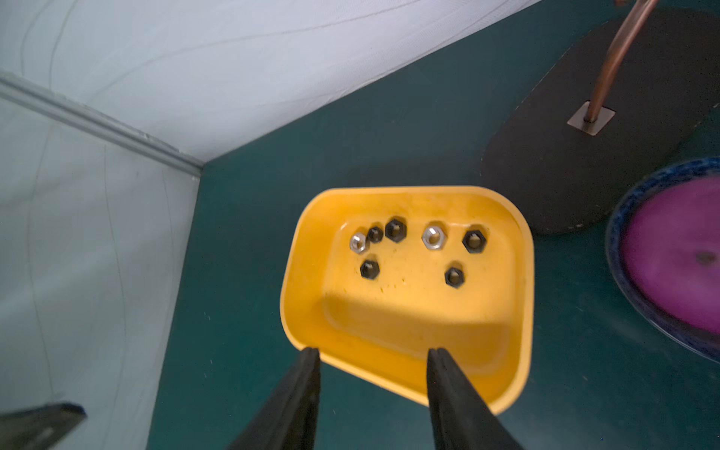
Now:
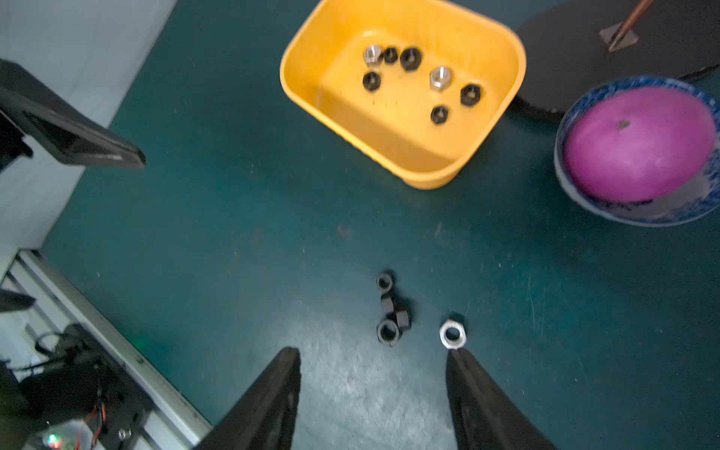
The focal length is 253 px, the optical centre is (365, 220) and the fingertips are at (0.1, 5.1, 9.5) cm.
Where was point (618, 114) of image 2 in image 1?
[684, 241]
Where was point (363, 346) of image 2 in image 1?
out of view
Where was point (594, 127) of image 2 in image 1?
[662, 261]
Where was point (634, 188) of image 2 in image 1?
out of view
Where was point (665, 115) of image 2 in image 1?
out of view
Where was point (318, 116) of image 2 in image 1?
[335, 363]
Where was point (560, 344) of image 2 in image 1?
out of view
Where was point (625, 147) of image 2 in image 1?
out of view
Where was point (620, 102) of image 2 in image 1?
[671, 218]
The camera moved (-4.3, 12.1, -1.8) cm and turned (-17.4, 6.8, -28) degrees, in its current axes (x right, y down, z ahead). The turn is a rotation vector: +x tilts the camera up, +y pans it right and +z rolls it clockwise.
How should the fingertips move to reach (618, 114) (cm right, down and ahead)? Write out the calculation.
In image 1: (684, 241)
Lens distortion: small
Corrected for the turn = (684, 241) rotated by (17.4, -6.8, 28) degrees = (581, 286)
Disparity in y = 286 - 114 = 172 px
Pixels from centre = 286 - 220 = 66 px
Depth = (focal length * move down - pixels from centre * move ahead) / disparity = (253 * 12.1 - 66 * (-1.8)) / 172 = (3061.3 - (-118.8)) / 172 = 3180.1 / 172 = 18.5 cm
Right of the camera ≈ 18.5 cm
Down from the camera ≈ -7.3 cm
From the fingertips = (right, down, depth) - fingertips = (18.5, -7.3, 18.5) - (0.1, 5.1, 9.5) = (18.4, -12.4, 9.0) cm
Between the fingers? no
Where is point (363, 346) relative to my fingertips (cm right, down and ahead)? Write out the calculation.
In image 1: out of view, so can't triangulate
Depth by eye ≈ 27.4 cm
Right of the camera ≈ -0.2 cm
Down from the camera ≈ 12.7 cm
From the fingertips = (right, down, depth) - fingertips = (-0.2, 12.7, 27.4) - (0.1, 5.1, 9.5) = (-0.3, 7.6, 17.9) cm
Between the fingers? no
